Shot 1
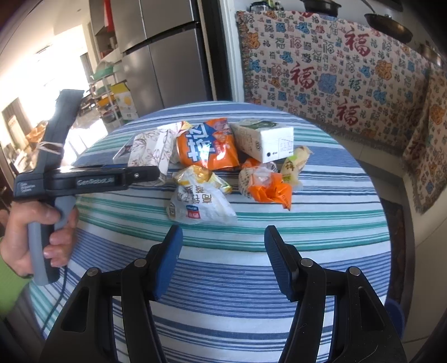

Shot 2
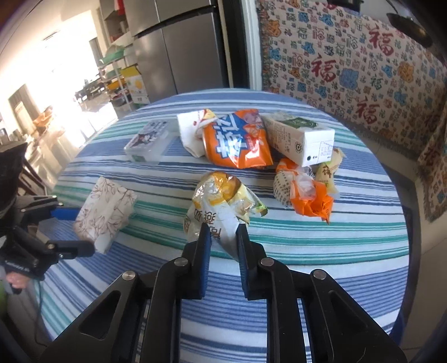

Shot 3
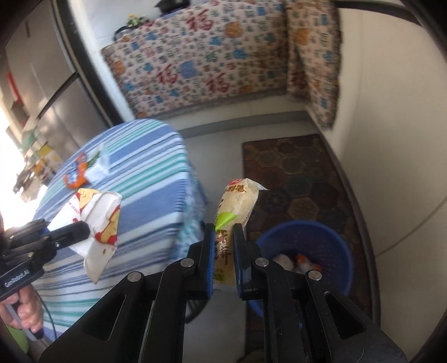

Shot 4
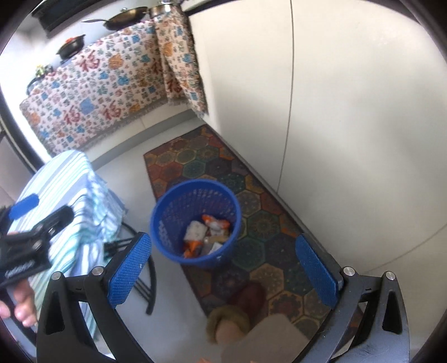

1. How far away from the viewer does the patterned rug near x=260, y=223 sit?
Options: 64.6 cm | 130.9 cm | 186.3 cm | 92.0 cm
64.6 cm
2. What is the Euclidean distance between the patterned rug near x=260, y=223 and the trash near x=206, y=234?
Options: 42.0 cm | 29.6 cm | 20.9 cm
20.9 cm
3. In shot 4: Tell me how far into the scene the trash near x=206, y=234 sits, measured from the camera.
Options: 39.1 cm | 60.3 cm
60.3 cm
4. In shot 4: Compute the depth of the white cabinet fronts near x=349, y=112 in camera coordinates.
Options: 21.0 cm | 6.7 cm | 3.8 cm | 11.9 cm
21.0 cm
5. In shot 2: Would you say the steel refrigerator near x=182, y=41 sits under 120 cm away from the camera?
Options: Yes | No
Yes
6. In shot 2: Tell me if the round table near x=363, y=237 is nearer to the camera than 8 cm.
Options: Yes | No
No
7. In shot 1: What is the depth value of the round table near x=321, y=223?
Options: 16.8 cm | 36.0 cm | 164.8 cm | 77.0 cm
16.8 cm
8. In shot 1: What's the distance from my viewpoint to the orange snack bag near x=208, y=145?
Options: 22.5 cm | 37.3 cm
22.5 cm
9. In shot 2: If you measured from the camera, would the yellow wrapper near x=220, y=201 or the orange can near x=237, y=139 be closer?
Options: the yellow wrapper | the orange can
the yellow wrapper
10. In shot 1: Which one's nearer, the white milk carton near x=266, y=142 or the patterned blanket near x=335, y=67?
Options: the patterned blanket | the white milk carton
the white milk carton
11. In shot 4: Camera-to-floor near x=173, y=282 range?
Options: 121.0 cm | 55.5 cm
55.5 cm
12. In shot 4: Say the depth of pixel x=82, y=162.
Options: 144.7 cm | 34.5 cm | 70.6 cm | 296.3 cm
34.5 cm
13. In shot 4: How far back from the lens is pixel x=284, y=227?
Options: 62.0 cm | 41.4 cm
62.0 cm
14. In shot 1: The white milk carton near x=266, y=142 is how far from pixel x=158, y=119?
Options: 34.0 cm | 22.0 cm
34.0 cm
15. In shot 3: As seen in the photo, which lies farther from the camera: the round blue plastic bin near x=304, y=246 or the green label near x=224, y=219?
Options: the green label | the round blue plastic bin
the round blue plastic bin
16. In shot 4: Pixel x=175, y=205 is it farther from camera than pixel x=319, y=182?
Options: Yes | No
Yes
